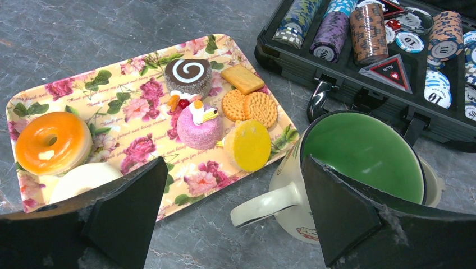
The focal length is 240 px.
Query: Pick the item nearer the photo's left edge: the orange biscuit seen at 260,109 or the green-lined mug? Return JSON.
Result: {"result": "the orange biscuit"}
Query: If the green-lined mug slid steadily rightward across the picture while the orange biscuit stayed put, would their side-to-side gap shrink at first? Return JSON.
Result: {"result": "no"}
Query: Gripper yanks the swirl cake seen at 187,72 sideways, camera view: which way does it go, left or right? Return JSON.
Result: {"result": "right"}
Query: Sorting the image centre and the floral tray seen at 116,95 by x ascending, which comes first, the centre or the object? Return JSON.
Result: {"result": "the object"}
